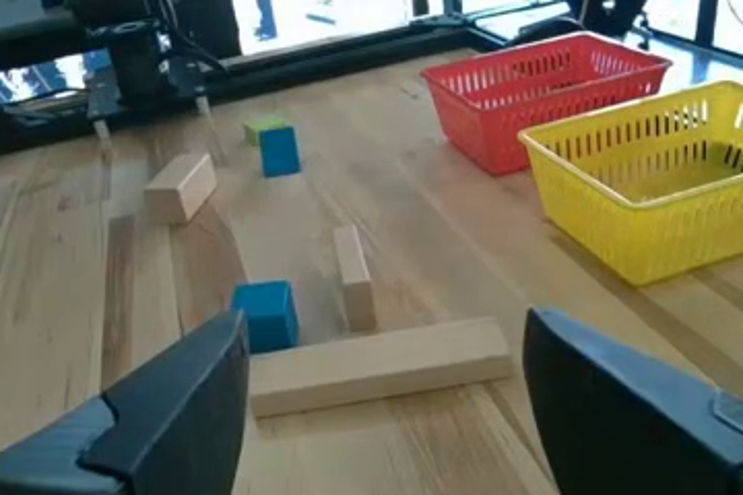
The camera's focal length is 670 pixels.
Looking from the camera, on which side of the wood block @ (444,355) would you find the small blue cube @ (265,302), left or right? left
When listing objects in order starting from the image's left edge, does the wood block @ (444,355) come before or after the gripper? after
